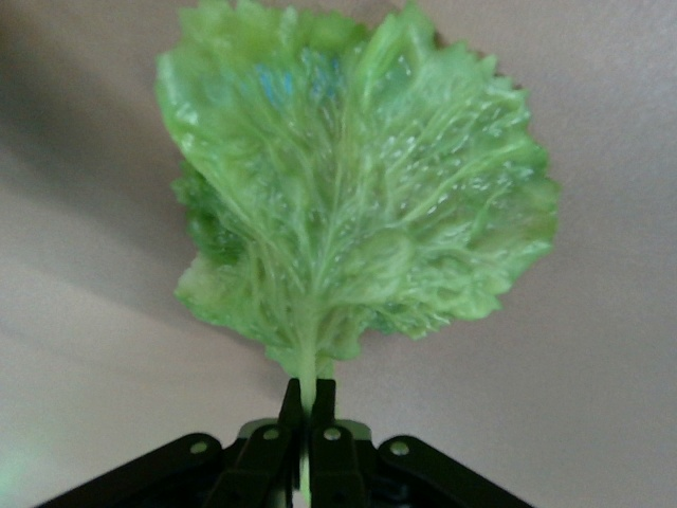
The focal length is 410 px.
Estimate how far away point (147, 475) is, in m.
0.100
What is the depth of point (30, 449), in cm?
26.2
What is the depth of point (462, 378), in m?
0.155
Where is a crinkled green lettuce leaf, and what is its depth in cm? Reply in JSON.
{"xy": [365, 187], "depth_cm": 11.0}
